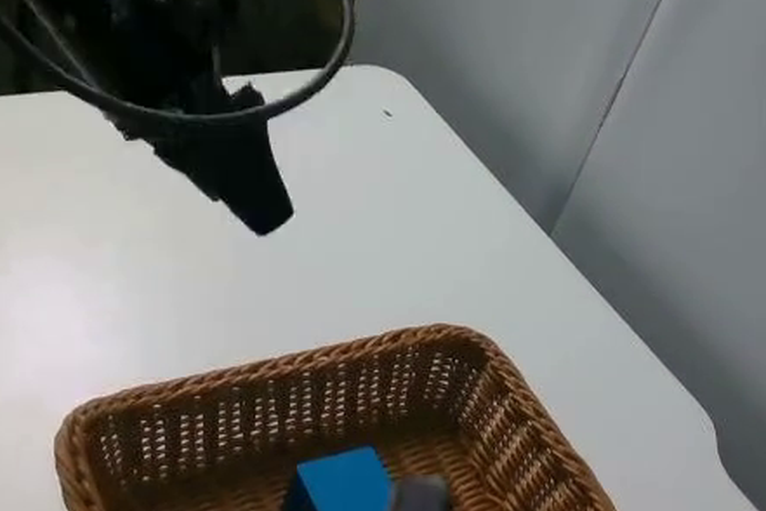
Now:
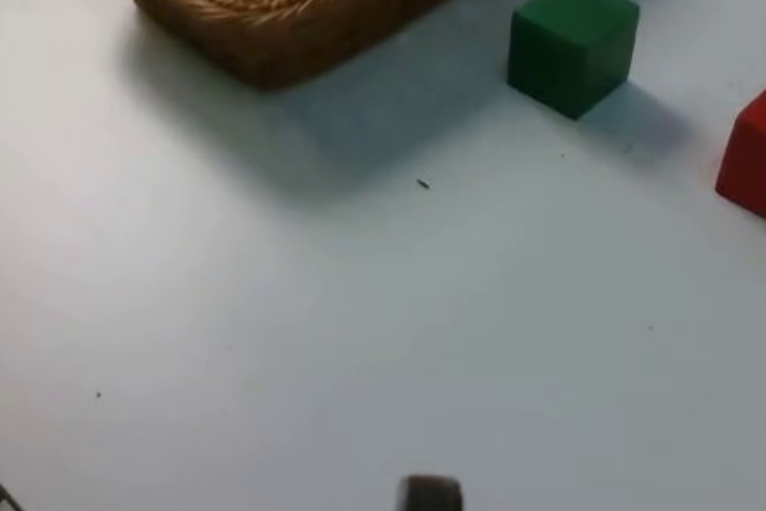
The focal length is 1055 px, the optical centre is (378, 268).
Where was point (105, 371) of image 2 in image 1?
out of view
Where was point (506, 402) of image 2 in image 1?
out of view
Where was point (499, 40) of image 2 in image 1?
out of view
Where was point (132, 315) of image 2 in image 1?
out of view
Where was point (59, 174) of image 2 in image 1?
out of view
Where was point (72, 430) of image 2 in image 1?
out of view
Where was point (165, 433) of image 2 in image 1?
out of view
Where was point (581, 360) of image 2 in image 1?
out of view
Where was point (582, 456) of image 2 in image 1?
out of view
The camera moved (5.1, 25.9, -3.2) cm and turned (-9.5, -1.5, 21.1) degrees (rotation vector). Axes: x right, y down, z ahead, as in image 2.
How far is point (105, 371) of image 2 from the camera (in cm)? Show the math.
Same point in image 1: out of view, so can't triangulate
Estimated depth: about 47.7 cm
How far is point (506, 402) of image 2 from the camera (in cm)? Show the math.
Same point in image 1: out of view, so can't triangulate
Estimated depth: about 46.2 cm
